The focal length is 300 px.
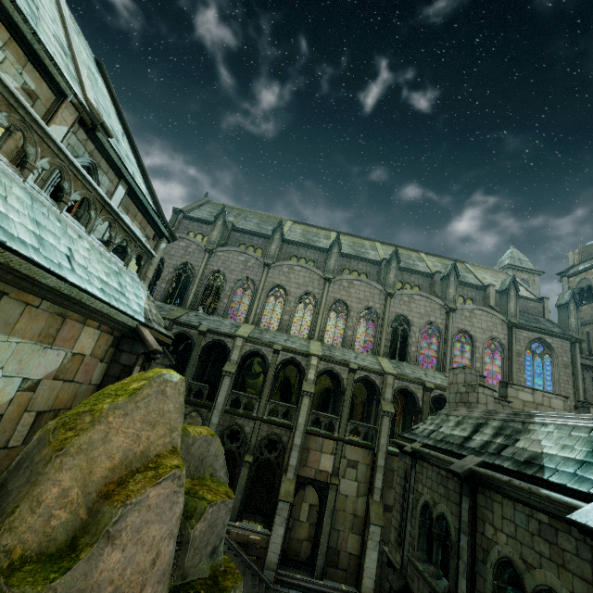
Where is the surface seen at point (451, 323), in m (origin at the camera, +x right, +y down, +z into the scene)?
(14.48, 2.55, 27.66)

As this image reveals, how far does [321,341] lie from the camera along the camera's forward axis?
88.2 feet

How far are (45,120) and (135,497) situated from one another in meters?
9.53

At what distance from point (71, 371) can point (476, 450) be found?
11060mm

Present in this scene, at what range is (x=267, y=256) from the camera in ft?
95.3

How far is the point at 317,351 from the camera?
23.5 m

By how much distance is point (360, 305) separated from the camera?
92.6ft

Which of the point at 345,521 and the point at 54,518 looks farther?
the point at 345,521

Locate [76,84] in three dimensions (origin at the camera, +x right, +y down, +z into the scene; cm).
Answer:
(-672, -647, 905)

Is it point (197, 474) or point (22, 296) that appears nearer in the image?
point (22, 296)

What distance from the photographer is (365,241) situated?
3919cm

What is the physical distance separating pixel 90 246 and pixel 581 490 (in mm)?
11515

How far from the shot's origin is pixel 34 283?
493 centimetres

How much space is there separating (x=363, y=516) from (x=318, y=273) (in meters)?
19.4

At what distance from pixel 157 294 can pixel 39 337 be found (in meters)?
23.2

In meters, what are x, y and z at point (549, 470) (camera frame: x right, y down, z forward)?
(5.54, 3.80, 6.48)

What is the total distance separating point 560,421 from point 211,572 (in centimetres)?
888

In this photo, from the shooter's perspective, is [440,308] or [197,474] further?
[440,308]

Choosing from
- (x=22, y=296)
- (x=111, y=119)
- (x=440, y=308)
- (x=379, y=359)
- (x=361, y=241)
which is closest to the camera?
(x=22, y=296)

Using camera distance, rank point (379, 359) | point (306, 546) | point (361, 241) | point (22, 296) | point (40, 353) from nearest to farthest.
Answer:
1. point (22, 296)
2. point (40, 353)
3. point (306, 546)
4. point (379, 359)
5. point (361, 241)

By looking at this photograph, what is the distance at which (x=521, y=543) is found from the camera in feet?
21.0

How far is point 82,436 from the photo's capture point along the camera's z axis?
485 centimetres

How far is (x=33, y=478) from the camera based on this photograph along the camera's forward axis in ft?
13.9
